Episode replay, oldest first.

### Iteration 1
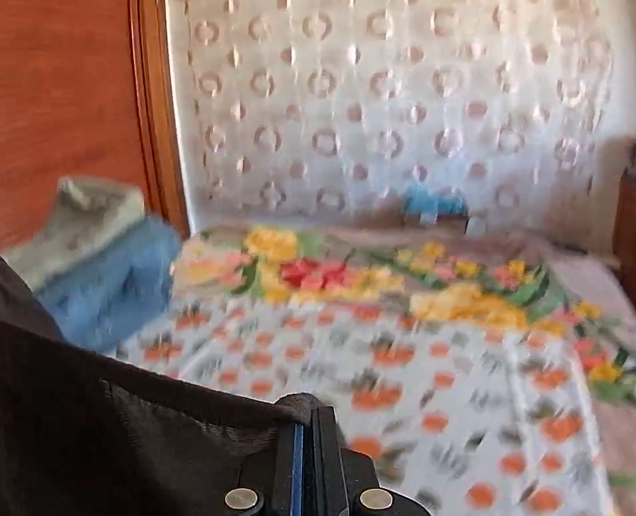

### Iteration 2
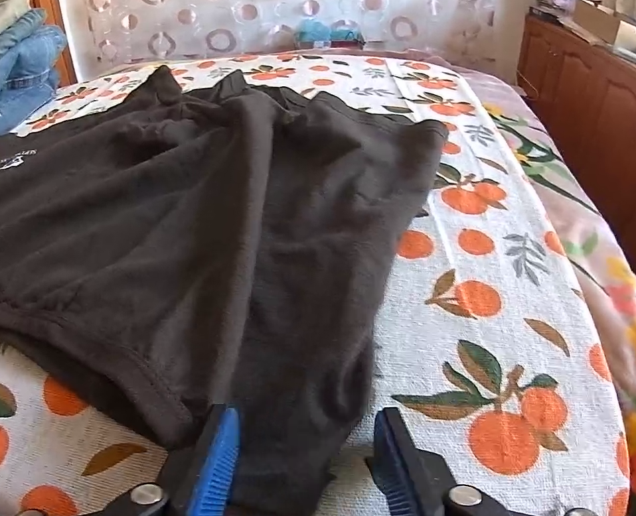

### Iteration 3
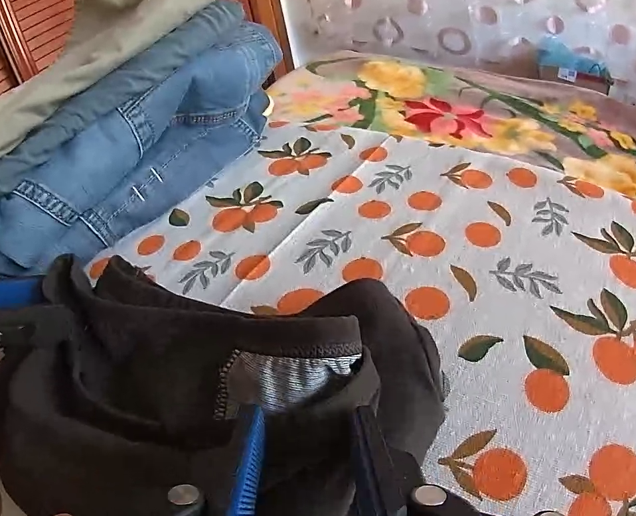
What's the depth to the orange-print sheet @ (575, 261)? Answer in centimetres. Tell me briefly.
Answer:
Around 19.6 cm.
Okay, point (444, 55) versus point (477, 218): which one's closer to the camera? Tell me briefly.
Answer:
Point (477, 218) sits closer.
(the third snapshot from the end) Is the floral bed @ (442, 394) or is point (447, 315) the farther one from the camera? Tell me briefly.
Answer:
The farther one is point (447, 315).
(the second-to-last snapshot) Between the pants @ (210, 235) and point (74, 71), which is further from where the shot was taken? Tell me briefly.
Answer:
Point (74, 71) is more distant.
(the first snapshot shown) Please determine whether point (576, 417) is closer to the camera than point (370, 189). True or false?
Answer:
true
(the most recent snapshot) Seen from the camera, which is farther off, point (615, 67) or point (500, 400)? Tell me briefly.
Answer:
Point (615, 67) lies farther out.
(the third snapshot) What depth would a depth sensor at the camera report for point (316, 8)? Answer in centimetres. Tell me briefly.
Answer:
185.2 cm.
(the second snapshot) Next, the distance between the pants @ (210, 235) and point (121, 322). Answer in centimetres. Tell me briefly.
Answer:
Roughly 5.8 cm in a straight line.
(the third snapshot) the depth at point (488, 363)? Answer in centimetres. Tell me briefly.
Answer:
Close to 16.3 cm.
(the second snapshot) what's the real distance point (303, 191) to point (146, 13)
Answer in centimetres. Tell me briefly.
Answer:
They're about 219.4 cm apart.
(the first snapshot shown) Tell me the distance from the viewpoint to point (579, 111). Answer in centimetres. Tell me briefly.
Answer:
Roughly 166.2 cm.
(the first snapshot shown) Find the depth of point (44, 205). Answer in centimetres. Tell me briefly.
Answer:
The depth is 90.2 cm.
